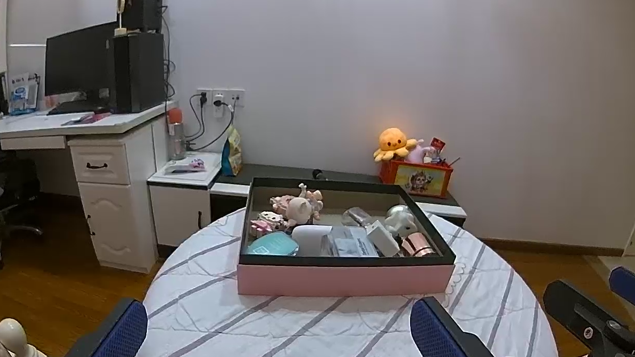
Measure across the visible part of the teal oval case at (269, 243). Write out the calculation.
True size ≈ 6.0 cm
Opposite edges: (251, 243), (296, 243)
Apparent size = 296 − 251 = 45 px
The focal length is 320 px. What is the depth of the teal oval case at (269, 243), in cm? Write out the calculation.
Depth = focal length × true size ÷ apparent size = 320 × 6.0 ÷ 45 = 42.7 cm
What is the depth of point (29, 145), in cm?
117.3
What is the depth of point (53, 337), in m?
1.003
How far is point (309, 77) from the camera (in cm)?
146.3
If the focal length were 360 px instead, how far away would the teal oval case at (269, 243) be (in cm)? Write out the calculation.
Depth = focal length × true size ÷ apparent size = 360 × 6.0 ÷ 45 = 48.0 cm
